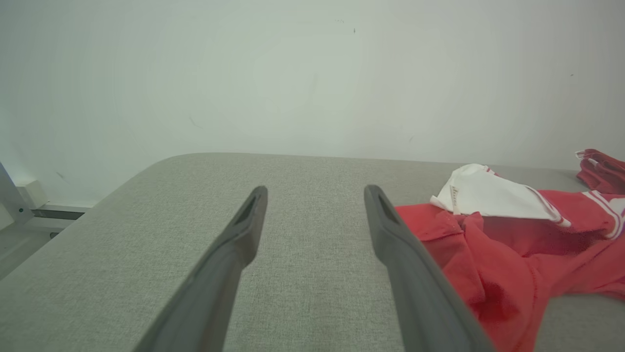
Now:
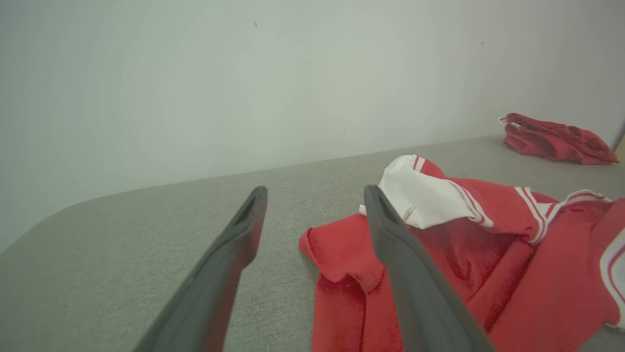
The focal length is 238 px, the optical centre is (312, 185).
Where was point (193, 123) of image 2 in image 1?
[282, 107]
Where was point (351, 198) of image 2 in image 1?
[416, 192]
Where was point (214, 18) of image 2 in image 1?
[320, 20]
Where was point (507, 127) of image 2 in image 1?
[583, 162]
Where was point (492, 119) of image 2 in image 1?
[569, 152]
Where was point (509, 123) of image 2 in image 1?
[586, 158]
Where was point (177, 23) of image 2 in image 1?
[290, 21]
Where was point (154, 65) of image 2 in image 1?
[263, 53]
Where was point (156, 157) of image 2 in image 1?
[246, 130]
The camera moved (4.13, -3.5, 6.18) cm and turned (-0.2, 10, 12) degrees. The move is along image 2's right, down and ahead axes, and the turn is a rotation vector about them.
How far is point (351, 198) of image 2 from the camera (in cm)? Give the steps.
Match in image 1: (416, 192)
Lens distortion: small
Without the rotation = (416, 192) rotated by (0.2, -10, -12) degrees = (369, 174)
Disparity in y = 174 - 198 = -24 px
Pixels from centre = 174 - 185 = -11 px
Depth = (focal length * move down - pixels from centre * move ahead) / disparity = (238 * (-3.5) - (-11) * 6.18) / (-24) = (-833 - (-67.98)) / (-24) = -765.02 / (-24) = 31.9 cm
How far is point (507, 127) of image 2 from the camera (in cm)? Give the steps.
Match in image 1: (583, 162)
Lens distortion: too large to triangulate
Depth by eye ~ 47.1 cm
